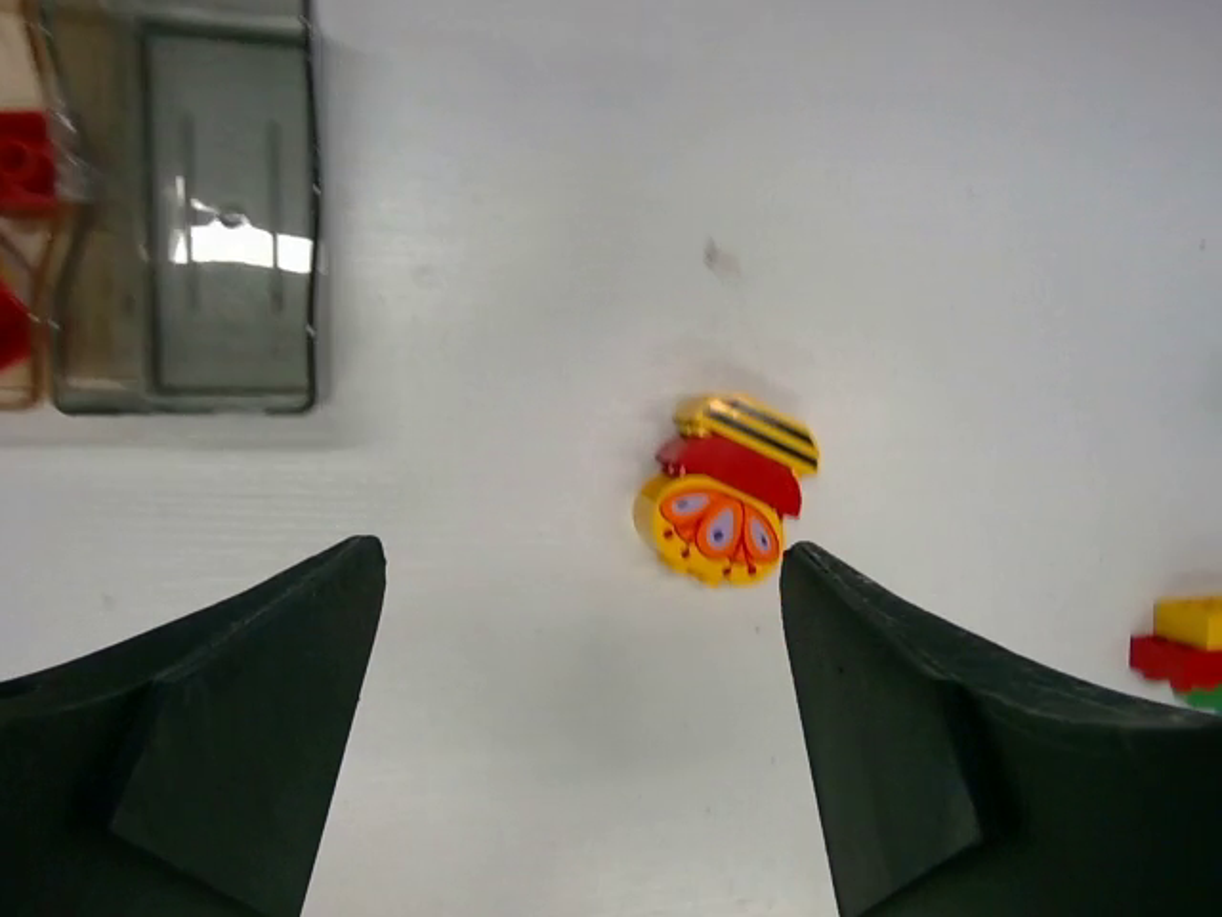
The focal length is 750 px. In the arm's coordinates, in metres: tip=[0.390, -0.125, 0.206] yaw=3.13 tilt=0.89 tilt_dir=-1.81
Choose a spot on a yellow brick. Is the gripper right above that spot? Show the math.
Yellow brick: at (1190, 621)
Spot straight below the gripper: (481, 499)
Offset right in the image ~ 0.375 m
Offset up in the image ~ -0.070 m
Image right, in the arm's axes = (cos(yaw), sin(yaw)) = (cos(3.13), sin(3.13)) = (-1.000, 0.012)
Image up, in the arm's axes = (-sin(yaw), cos(yaw)) = (-0.012, -1.000)
Move = offset right * image right + offset up * image up = 0.375 * (-1.000, 0.012) + (-0.070) * (-0.012, -1.000) = (-0.374, 0.075) m
New position = tip + move = (0.390, -0.125) + (-0.374, 0.075) = (0.016, -0.050) m
Distance to move = sqrt((-0.374)**2 + 0.075**2) = 0.381 m
Lined up (within 0.02 m)? 0.381 >= 0.02, so no
